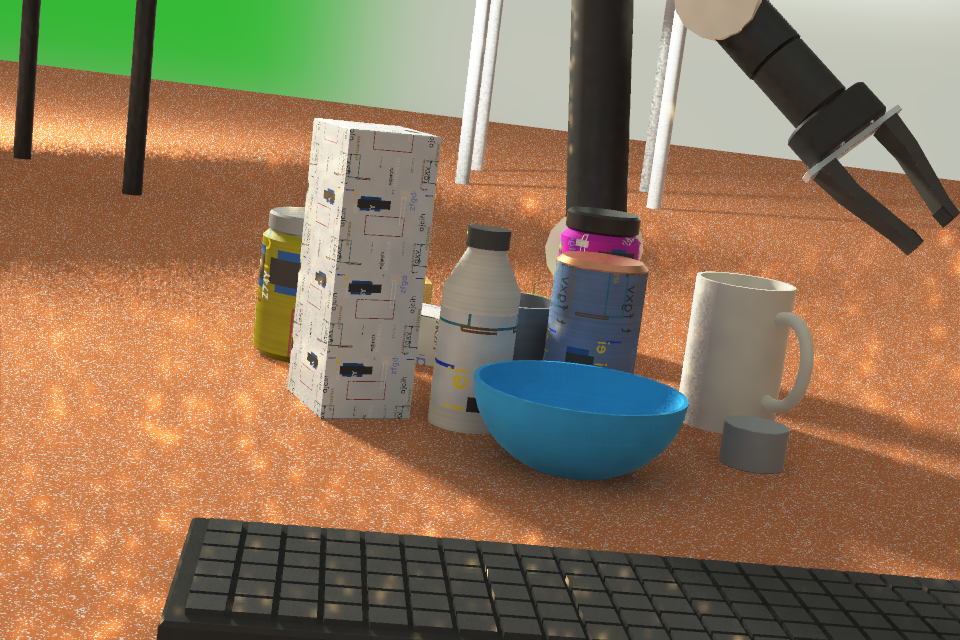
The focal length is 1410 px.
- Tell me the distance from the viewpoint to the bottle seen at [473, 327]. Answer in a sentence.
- The z-distance from the camera to the bottle seen at [473, 327] is 949 mm.
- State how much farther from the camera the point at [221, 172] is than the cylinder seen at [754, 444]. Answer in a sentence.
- Subtracting the depth of the cylinder seen at [754, 444] from that of the point at [221, 172] gives 1493 mm.
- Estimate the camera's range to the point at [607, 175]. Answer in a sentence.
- In camera coordinates, the point at [607, 175] has a depth of 1238 mm.
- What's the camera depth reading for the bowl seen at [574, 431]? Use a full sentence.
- The distance between the camera and the bowl seen at [574, 431] comes out to 842 mm.
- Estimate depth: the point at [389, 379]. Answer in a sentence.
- The estimated depth of the point at [389, 379] from the camera is 967 mm.
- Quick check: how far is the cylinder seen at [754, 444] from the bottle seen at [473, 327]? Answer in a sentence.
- The bottle seen at [473, 327] lies at a distance from the cylinder seen at [754, 444] of about 205 mm.
